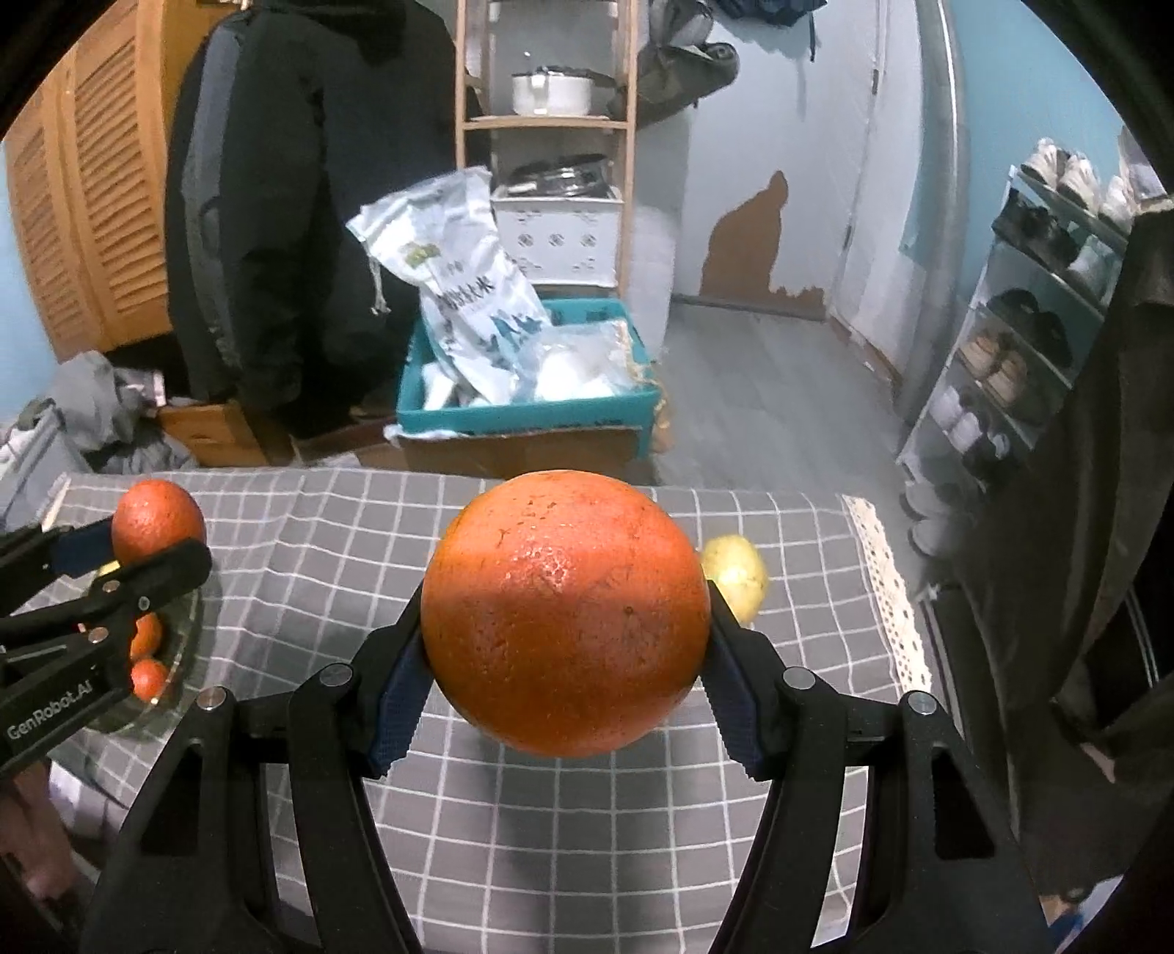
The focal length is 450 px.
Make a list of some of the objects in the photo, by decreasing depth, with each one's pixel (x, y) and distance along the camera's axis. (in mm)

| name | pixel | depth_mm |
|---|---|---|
| shoe | [925, 499] | 869 |
| shoe | [946, 408] | 799 |
| white storage basket | [552, 241] | 699 |
| teal plastic basket | [635, 409] | 590 |
| white plastic bag | [439, 235] | 545 |

